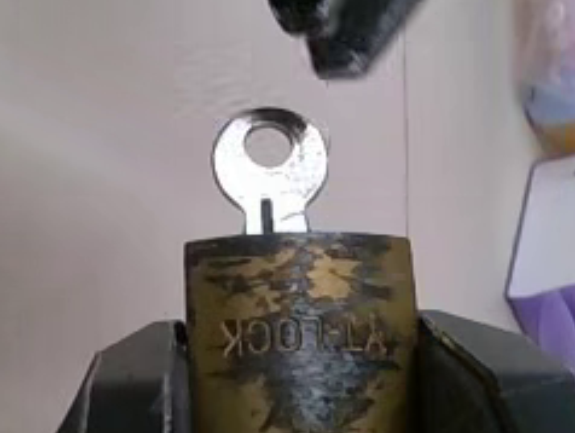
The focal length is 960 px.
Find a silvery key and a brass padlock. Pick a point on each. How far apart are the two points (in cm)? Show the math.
Silvery key: at (266, 168), depth ≈ 10.1 cm
Brass padlock: at (295, 344), depth ≈ 9.1 cm
Gap across the image ≈ 1.8 cm
Depth gap = 10.1 − 9.1 = 1.0 cm
Distance = √(gap across the image² + depth gap²) = √(1.8² + 1.0²) = 2.1 cm
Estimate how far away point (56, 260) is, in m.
0.20
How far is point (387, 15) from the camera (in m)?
0.10
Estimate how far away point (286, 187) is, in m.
0.10
